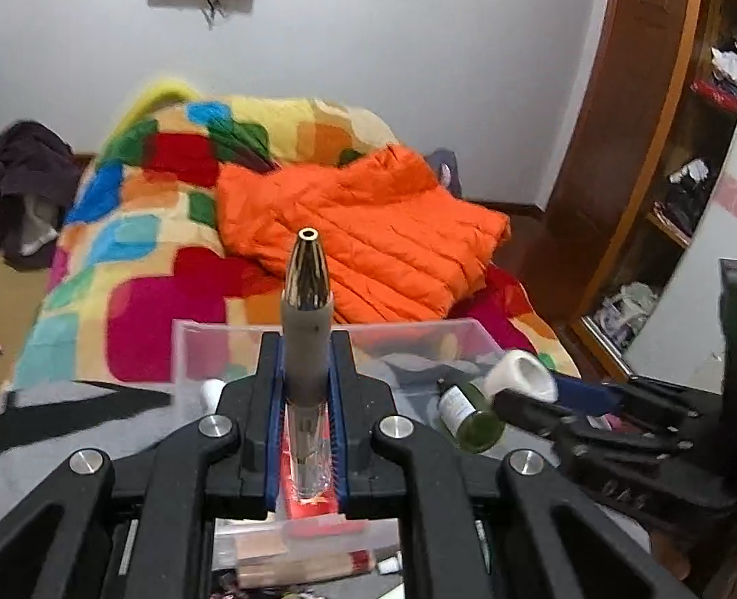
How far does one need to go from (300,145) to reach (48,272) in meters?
0.626

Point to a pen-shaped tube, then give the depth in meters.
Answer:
(305, 303), 0.088 meters

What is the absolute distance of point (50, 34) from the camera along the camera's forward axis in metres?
1.019

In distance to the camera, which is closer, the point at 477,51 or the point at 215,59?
the point at 215,59

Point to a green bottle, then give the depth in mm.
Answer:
(469, 413), 317 mm

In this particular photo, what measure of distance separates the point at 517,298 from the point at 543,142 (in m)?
1.866

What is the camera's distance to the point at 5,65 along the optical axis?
0.995m

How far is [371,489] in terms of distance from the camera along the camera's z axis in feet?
0.227

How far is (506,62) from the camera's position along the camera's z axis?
72.41 inches

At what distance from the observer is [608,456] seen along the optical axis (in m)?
0.146

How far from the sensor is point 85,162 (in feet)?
2.963

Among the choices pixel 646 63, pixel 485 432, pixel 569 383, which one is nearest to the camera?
pixel 569 383

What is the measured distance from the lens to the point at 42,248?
704 mm

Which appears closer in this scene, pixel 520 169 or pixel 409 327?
pixel 409 327

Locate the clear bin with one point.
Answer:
(232, 337)

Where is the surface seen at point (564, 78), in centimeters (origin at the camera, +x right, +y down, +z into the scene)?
(118.9, -120.6, 202.1)

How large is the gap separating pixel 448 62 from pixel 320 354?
6.651 feet

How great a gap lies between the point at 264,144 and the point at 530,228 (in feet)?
6.652

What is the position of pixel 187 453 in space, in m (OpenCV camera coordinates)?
(-0.032, 0.029, 0.069)

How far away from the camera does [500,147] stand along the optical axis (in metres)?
2.180
